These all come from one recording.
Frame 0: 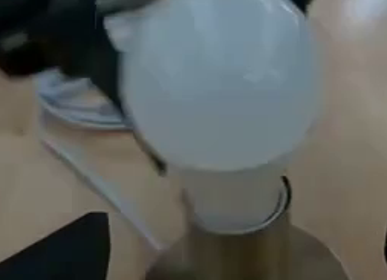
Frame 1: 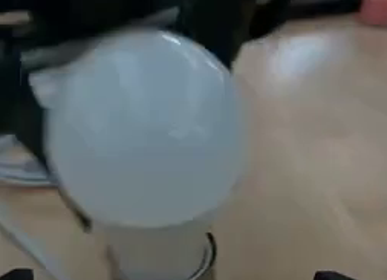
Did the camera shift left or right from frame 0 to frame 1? Right.
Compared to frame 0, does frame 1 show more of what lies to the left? No.
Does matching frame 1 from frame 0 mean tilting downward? No.
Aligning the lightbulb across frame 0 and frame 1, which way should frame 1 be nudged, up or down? Up.
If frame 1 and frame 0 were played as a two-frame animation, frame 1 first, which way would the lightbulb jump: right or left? Right.
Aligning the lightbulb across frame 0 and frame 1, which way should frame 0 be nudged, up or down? Down.
